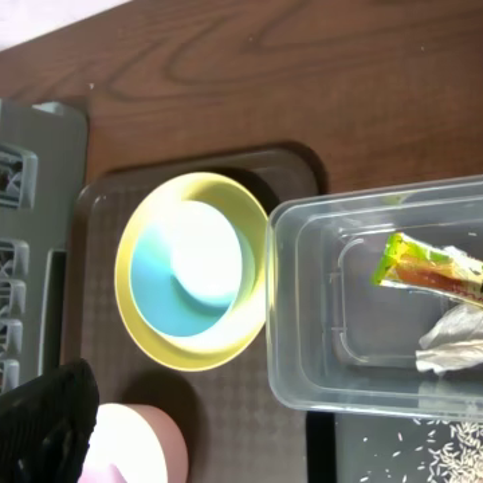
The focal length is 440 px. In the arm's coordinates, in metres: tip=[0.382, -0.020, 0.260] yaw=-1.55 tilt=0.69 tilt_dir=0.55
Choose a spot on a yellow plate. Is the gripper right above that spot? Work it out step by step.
Yellow plate: at (209, 188)
Going straight down, the gripper lands at: (434, 334)
Gap right in the image ≈ -0.202 m
Gap up in the image ≈ 0.131 m
Image right, in the arm's axes = (cos(yaw), sin(yaw)) = (cos(-1.55), sin(-1.55)) = (0.021, -1.000)
Image up, in the arm's axes = (-sin(yaw), cos(yaw)) = (1.000, 0.021)
Move = gap right × image right + gap up × image up = -0.202 × (0.021, -1.000) + 0.131 × (1.000, 0.021) = (0.127, 0.205) m
Target = tip + move = (0.382, -0.020) + (0.127, 0.205) = (0.509, 0.185) m
Distance to move = √(0.127² + 0.205²) = 0.241 m
Lined up (within 0.02 m)? 0.241 ≥ 0.02, so no
